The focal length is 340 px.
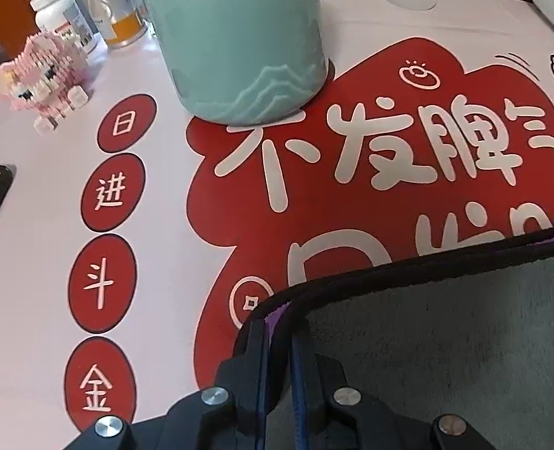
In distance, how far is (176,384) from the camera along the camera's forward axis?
0.160 m

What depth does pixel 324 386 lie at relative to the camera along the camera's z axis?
0.080m

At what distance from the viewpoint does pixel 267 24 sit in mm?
160

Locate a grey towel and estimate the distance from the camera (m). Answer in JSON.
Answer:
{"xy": [485, 329], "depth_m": 0.141}

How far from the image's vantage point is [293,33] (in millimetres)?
172

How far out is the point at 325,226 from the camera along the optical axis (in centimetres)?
19.0

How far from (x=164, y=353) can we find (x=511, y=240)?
209 millimetres

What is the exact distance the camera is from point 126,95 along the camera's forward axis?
26.9 cm

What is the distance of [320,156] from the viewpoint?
21.2cm

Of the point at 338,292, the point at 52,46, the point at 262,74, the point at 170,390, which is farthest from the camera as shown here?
the point at 52,46

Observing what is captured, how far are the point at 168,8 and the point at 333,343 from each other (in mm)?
189

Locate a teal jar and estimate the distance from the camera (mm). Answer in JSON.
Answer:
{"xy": [236, 31], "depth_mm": 159}

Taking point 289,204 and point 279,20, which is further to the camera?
point 289,204

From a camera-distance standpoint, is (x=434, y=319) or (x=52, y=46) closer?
(x=434, y=319)

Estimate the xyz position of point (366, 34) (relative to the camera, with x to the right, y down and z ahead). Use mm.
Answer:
(81, -175, 269)

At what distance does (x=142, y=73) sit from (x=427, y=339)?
1.018 feet

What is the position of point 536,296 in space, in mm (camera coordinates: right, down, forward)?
(143, 37, 145)

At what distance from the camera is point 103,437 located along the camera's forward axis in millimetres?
57

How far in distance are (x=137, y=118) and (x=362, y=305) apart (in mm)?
221
